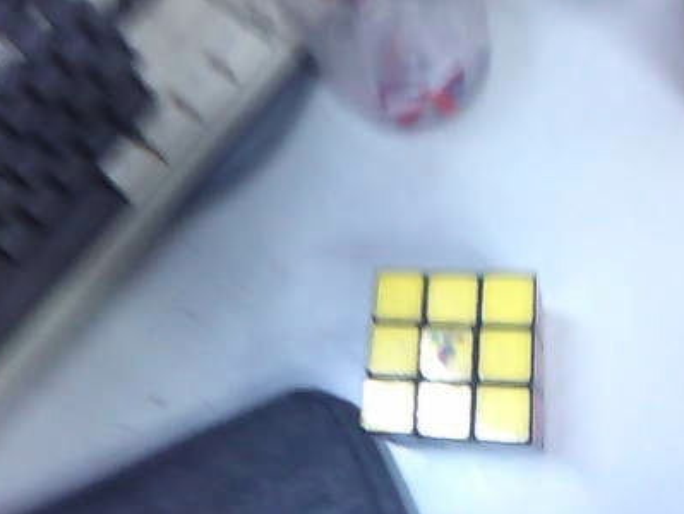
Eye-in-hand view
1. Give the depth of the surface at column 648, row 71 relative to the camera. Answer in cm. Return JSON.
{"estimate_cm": 33.4}
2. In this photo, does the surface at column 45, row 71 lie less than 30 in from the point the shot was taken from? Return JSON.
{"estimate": true}
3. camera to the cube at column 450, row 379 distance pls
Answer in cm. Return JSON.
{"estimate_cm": 26.0}
